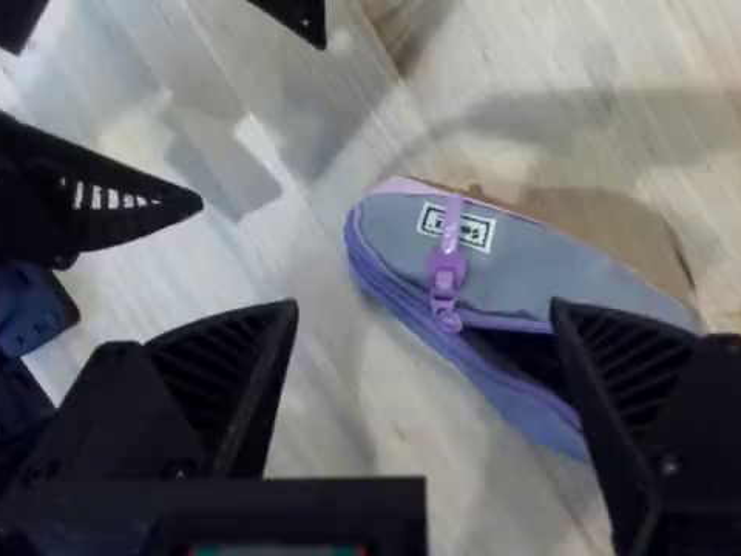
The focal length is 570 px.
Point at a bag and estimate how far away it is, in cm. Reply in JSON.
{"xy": [463, 264], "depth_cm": 26.9}
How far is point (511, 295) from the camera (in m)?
0.27
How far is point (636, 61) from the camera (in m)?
0.31
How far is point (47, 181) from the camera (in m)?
0.22
